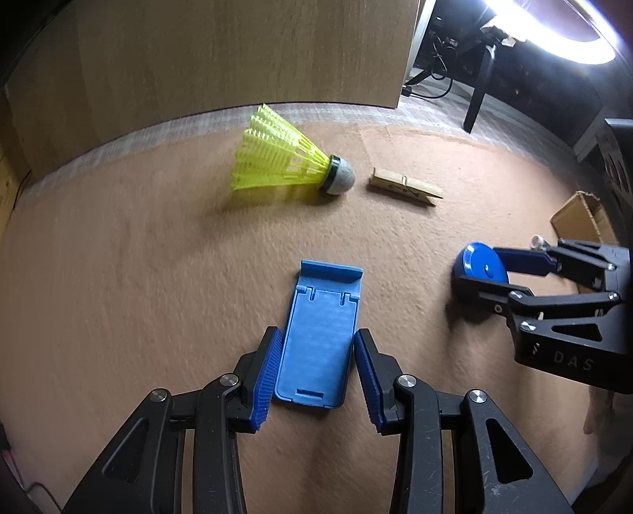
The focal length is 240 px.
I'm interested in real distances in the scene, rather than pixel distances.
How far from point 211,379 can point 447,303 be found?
0.15 meters

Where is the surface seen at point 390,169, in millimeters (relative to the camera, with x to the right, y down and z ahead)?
(63, -87, 192)

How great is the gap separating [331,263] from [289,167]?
6.6 centimetres

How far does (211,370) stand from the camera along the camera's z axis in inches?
4.57

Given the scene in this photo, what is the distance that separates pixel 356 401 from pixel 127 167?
0.905ft

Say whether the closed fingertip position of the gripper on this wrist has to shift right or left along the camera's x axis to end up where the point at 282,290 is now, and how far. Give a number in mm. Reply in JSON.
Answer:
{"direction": "left", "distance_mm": 20}

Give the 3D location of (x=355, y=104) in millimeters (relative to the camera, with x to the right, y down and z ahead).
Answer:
(46, -197, 242)

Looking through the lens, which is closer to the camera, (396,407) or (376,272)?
(396,407)

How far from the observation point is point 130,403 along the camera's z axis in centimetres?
9.8

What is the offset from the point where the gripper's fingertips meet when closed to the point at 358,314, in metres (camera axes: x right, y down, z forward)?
(0.024, -0.009, 0.008)

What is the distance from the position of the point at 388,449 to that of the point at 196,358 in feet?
0.40

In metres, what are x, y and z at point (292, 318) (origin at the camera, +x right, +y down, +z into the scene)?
(-0.013, 0.026, 0.127)

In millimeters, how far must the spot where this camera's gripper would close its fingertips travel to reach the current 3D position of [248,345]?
38

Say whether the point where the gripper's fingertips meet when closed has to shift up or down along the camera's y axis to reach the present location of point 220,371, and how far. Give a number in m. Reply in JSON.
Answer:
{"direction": "down", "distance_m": 0.021}

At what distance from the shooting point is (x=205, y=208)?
0.515 ft

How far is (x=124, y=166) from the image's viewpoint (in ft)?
0.56

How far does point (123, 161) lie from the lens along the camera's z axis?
0.17 meters

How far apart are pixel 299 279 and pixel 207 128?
7.54 inches

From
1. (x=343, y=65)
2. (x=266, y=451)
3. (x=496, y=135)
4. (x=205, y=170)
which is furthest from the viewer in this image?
(x=496, y=135)

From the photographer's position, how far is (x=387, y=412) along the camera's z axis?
6.7 cm

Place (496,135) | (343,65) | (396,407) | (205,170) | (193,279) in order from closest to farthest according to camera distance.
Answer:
(396,407), (193,279), (205,170), (343,65), (496,135)

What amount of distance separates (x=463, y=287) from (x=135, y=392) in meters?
0.22

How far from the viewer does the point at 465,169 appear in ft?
0.69

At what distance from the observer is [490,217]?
0.614ft

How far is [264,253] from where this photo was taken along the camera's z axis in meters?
0.15

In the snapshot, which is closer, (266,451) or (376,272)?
(266,451)

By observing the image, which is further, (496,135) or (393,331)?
(496,135)
